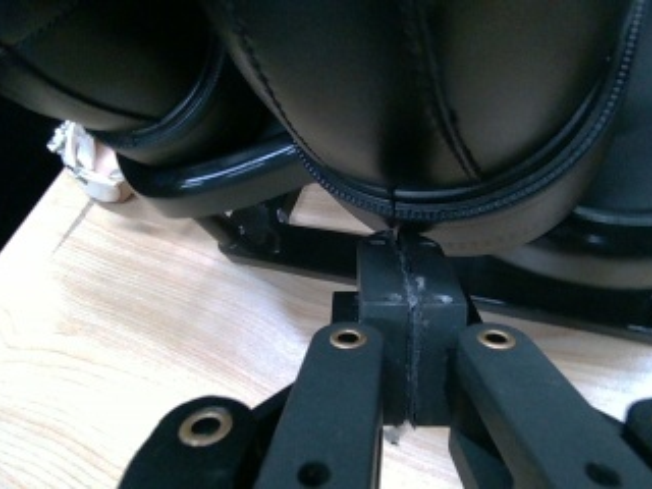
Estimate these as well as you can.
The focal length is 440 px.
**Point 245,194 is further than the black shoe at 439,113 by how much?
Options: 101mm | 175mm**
101mm

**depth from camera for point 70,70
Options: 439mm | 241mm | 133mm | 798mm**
133mm

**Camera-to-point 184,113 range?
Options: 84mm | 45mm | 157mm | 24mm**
157mm

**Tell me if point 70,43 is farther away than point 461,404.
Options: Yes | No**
Yes

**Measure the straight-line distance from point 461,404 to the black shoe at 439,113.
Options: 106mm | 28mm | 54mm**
54mm

